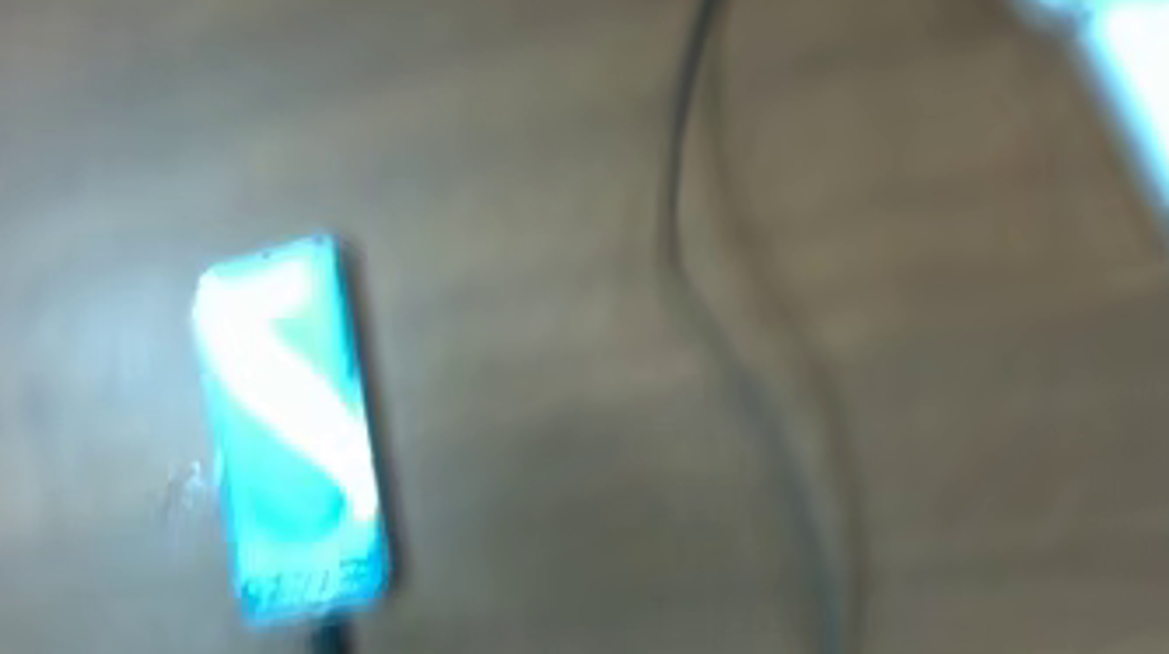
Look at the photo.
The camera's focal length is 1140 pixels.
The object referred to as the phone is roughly 15.2 centimetres long.
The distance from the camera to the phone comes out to 47.4 centimetres.
